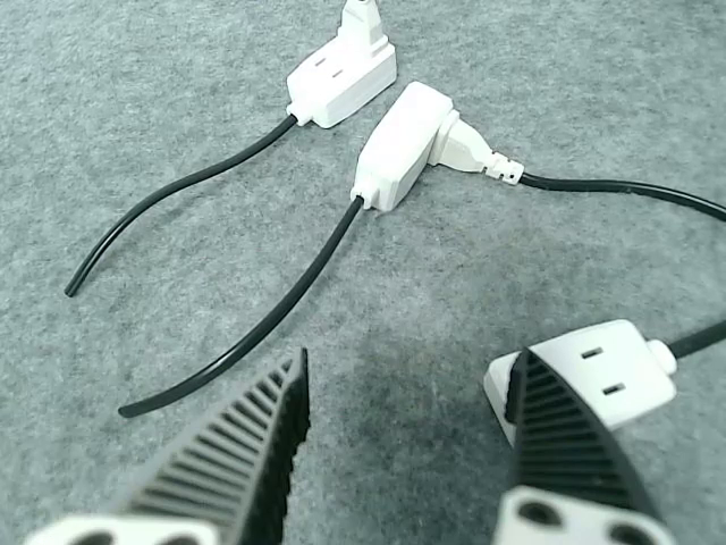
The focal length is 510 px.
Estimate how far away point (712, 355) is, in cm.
17.2
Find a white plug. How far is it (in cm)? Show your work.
Position in the image: (352, 68)
Opposite edges: (306, 124), (382, 26)
Size in pixels = √((382 - 306)² + (124 - 26)²) = 124 px
Real size ≈ 5.6 cm
Distance = focal length · real size / size in pixels = 510 · 5.6 / 124 = 23.0 cm
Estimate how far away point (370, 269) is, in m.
0.204
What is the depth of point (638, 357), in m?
0.156
